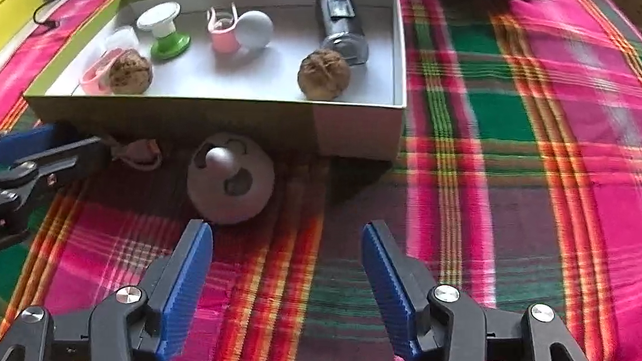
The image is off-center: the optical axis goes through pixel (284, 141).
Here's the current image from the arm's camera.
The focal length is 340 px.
Relative to the camera, what is the 3D location of the white ball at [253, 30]? Give three values in meters along the axes x right, y down, z forward.
[-0.019, -0.072, 0.214]
Report x, y, z in meters for the walnut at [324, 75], relative to the camera, with axes x right, y down, z forward.
[0.021, -0.033, 0.168]
